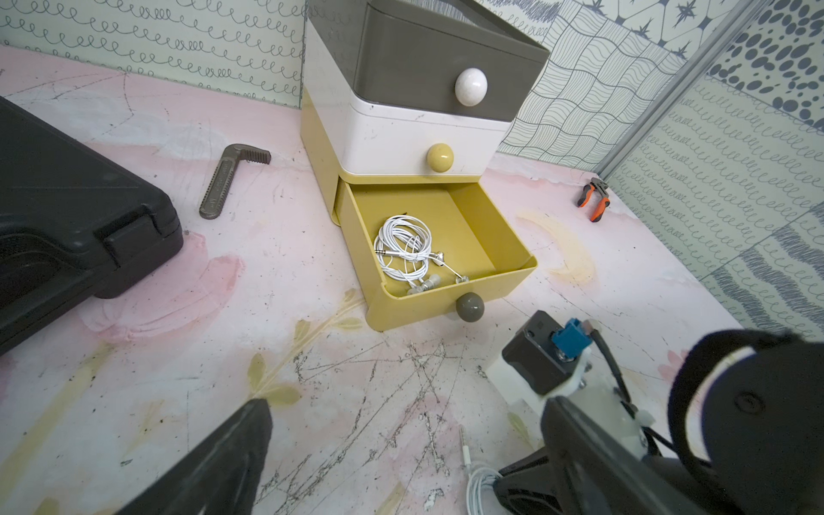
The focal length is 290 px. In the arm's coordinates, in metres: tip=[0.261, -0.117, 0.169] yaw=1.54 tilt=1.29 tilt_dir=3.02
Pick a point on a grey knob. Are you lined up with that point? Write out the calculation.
Grey knob: at (470, 303)
Going straight down, the gripper lands at: (341, 496)
Offset right in the image ≈ 0.101 m
Offset up in the image ≈ 0.143 m
Image right, in the arm's axes = (cos(yaw), sin(yaw)) = (cos(1.54), sin(1.54)) = (0.031, 1.000)
Image up, in the arm's axes = (-sin(yaw), cos(yaw)) = (-1.000, 0.031)
Move = offset right × image right + offset up × image up = 0.101 × (0.031, 1.000) + 0.143 × (-1.000, 0.031) = (-0.140, 0.105) m
New position = tip + move = (0.261, -0.117) + (-0.140, 0.105) = (0.121, -0.012) m
Length of the move = √((-0.140)² + 0.105²) = 0.175 m
Lined up (within 0.02 m)? 0.175 ≥ 0.02, so no
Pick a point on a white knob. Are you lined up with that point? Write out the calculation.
White knob: at (470, 84)
Going straight down, the gripper lands at: (341, 496)
Offset right in the image ≈ 0.047 m
Offset up in the image ≈ 0.244 m
Image right, in the arm's axes = (cos(yaw), sin(yaw)) = (cos(1.54), sin(1.54)) = (0.031, 1.000)
Image up, in the arm's axes = (-sin(yaw), cos(yaw)) = (-1.000, 0.031)
Move = offset right × image right + offset up × image up = 0.047 × (0.031, 1.000) + 0.244 × (-1.000, 0.031) = (-0.243, 0.055) m
New position = tip + move = (0.261, -0.117) + (-0.243, 0.055) = (0.018, -0.062) m
Length of the move = √((-0.243)² + 0.055²) = 0.249 m
Lined up (within 0.02 m)? 0.249 ≥ 0.02, so no
